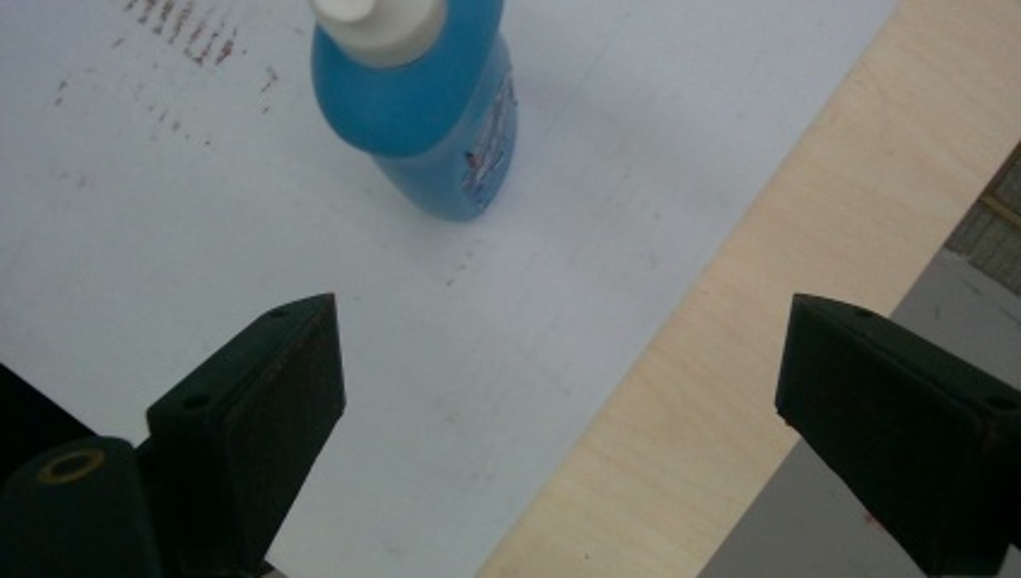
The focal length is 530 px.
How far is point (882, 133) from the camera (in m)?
0.31
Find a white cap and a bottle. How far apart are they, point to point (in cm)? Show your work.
White cap: at (384, 30), depth ≈ 12.5 cm
Bottle: at (412, 83), depth ≈ 14.5 cm
Offset across the image ≈ 0.6 cm
Depth offset = 14.5 − 12.5 = 2.0 cm
Distance = √(offset across the image² + depth offset²) = √(0.6² + 2.0²) = 2.1 cm
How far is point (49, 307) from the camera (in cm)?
32.4
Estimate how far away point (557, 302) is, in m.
0.31
